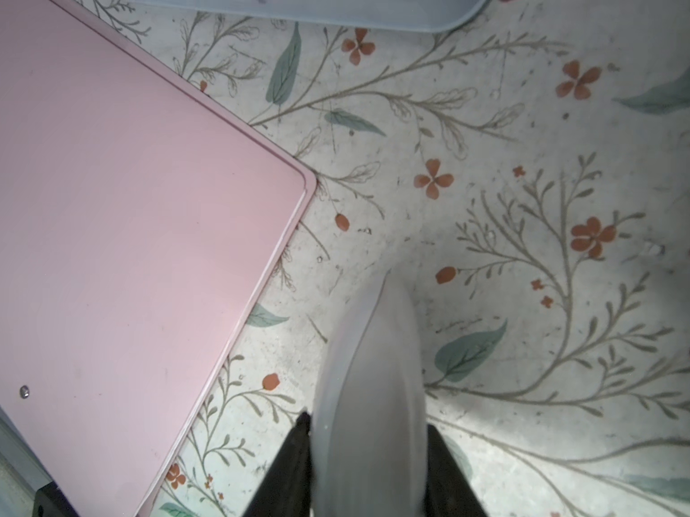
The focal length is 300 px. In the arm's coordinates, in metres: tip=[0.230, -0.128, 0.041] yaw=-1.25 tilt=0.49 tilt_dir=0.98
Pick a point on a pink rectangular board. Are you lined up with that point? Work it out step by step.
Pink rectangular board: pixel (90, 233)
Going straight down, the gripper lands at: (386, 385)
Error right in the image ≈ -0.189 m
Error up in the image ≈ 0.063 m
Image right, in the arm's axes = (cos(yaw), sin(yaw)) = (cos(-1.25), sin(-1.25)) = (0.315, -0.949)
Image up, in the arm's axes = (-sin(yaw), cos(yaw)) = (0.949, 0.315)
Move = error right × image right + error up × image up = -0.189 × (0.315, -0.949) + 0.063 × (0.949, 0.315) = (0.000, 0.199) m
New position = tip + move = (0.230, -0.128) + (0.000, 0.199) = (0.230, 0.071) m
Length of the move = √(0.000² + 0.199²) = 0.199 m
Lined up (within 0.02 m)? 0.199 ≥ 0.02, so no
